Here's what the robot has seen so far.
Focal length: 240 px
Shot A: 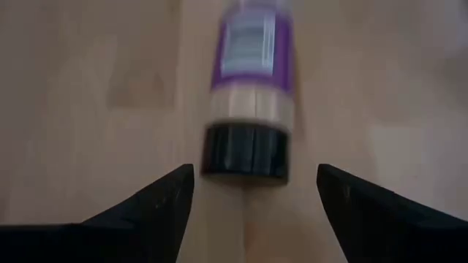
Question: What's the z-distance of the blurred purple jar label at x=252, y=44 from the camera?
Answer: 11.8 cm

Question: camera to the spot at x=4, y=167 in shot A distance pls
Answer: 13.3 cm

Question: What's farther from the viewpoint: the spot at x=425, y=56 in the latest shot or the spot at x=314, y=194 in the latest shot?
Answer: the spot at x=425, y=56 in the latest shot

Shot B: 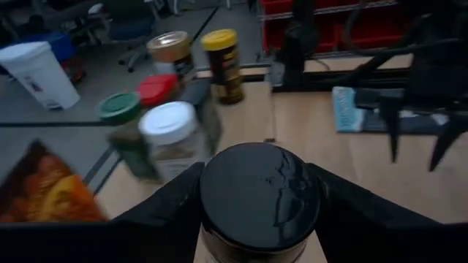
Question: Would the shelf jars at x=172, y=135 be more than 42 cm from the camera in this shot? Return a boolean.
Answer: false

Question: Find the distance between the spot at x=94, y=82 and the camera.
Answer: 291.0 cm

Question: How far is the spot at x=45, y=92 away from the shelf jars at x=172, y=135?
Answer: 286.4 cm

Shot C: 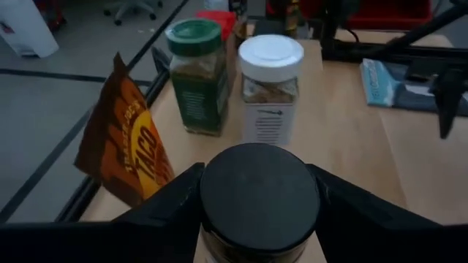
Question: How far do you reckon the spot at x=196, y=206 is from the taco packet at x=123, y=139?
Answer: 6.7 cm

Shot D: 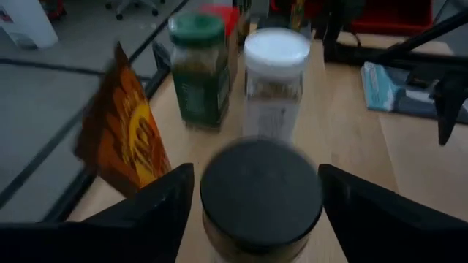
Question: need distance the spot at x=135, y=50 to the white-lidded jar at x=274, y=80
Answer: 239.6 cm

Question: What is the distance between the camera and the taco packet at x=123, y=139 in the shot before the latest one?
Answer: 12.5 cm

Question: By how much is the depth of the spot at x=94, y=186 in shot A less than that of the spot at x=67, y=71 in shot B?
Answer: 270.3 cm

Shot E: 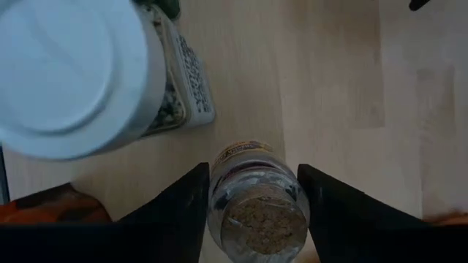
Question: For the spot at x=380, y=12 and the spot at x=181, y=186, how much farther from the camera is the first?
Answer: 20.4 cm

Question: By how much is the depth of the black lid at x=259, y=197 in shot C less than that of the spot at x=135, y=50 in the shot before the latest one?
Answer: 213.6 cm

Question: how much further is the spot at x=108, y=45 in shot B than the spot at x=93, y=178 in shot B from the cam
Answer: 225.7 cm

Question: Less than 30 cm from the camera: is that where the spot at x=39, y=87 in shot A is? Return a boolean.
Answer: true

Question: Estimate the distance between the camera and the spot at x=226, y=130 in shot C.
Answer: 25.9 cm

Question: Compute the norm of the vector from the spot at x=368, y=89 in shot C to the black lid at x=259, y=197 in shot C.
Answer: 52.5 cm

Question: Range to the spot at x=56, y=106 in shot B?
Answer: 249.3 cm

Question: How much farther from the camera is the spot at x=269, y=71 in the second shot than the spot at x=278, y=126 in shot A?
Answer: 60.1 cm

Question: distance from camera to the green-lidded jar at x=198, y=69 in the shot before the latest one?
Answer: 19.3 cm

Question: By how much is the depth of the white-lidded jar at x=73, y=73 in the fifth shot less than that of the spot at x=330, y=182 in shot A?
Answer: 4.6 cm

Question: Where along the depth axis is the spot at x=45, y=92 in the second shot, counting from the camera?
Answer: 233.9 cm

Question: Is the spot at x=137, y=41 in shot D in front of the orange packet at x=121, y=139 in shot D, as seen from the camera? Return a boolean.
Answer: false

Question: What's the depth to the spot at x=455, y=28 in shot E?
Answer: 28.1 cm

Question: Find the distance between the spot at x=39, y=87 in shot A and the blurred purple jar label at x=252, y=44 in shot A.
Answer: 13.8 cm

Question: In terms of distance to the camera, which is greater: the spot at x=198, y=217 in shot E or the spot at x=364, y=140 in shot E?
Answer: the spot at x=364, y=140 in shot E

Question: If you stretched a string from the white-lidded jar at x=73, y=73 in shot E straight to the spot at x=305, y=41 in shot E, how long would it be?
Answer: 28.7 cm

